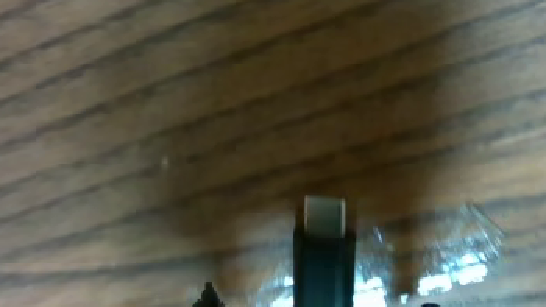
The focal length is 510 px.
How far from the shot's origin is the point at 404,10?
3.37 inches

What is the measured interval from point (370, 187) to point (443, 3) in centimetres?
3.6

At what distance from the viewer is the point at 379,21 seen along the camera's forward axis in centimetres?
8.7

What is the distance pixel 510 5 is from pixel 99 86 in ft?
0.248

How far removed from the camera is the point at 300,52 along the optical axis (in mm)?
90

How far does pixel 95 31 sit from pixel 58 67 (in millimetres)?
10

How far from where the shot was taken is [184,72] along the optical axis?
3.72 inches

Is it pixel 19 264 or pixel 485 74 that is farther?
pixel 19 264

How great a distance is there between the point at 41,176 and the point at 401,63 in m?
0.073

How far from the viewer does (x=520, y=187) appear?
9.3 cm

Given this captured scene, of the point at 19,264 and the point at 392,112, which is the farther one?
the point at 19,264

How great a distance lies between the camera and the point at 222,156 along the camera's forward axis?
0.099m

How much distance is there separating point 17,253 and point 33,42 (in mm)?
44

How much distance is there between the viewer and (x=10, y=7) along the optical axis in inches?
3.73

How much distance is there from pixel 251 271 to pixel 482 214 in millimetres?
48

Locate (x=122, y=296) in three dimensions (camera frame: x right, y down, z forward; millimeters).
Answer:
(-31, 30, 112)

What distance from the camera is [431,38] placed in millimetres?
86

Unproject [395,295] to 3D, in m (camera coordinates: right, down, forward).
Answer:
(0.026, 0.029, 0.104)

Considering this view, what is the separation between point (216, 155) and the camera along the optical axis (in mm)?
99

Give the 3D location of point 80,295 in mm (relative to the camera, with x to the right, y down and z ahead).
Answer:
(-40, 30, 113)
